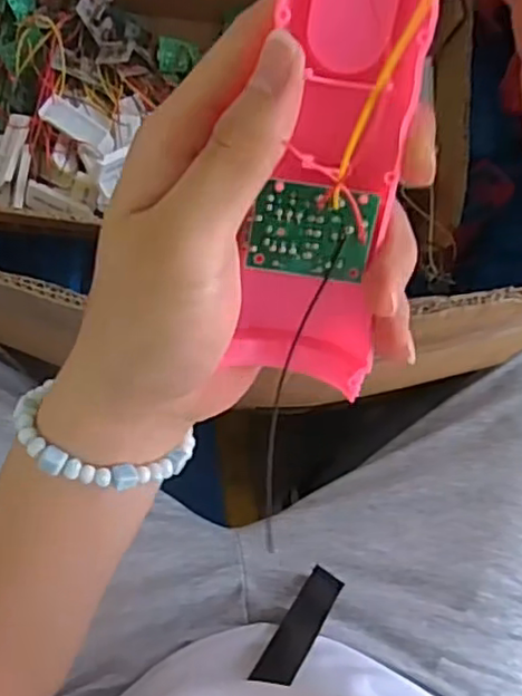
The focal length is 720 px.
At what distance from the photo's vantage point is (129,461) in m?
0.251

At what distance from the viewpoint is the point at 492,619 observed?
0.505 meters

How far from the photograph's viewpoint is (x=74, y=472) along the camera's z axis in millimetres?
242

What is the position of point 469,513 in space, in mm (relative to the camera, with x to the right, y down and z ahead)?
(158, 129, 560)

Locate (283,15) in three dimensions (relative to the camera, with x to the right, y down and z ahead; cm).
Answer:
(0.5, -8.8, 20.1)

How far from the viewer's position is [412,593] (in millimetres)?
517

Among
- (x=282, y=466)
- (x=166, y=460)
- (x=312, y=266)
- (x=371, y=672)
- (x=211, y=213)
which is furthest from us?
(x=282, y=466)

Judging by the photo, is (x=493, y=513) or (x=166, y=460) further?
(x=493, y=513)

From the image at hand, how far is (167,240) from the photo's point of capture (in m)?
0.195

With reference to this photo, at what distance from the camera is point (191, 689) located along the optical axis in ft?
1.159

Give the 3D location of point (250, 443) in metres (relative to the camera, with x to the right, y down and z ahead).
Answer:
(-0.018, 0.151, 1.117)

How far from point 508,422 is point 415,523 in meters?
0.125

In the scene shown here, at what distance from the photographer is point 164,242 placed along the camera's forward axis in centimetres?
19.5

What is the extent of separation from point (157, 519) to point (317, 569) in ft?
0.429

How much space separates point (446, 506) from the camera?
0.562 m

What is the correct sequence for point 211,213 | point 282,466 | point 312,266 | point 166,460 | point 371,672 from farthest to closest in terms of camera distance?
point 282,466, point 371,672, point 166,460, point 312,266, point 211,213

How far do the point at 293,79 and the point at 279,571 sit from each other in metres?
0.408

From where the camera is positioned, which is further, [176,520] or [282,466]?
[282,466]

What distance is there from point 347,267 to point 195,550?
0.368m

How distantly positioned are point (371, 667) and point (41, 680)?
0.720 ft

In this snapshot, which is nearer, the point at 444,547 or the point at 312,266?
the point at 312,266

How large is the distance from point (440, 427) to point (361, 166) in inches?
17.72

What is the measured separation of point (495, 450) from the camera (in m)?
0.598
